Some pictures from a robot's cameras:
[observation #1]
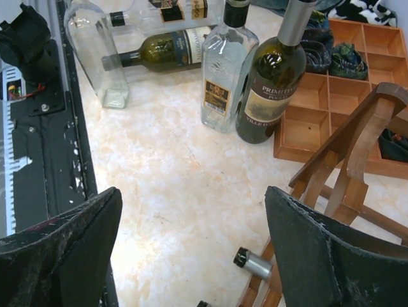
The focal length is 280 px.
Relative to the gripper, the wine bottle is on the right.
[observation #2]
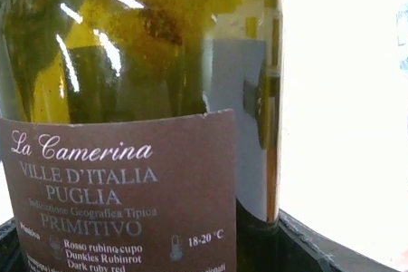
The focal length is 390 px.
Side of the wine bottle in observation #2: left.
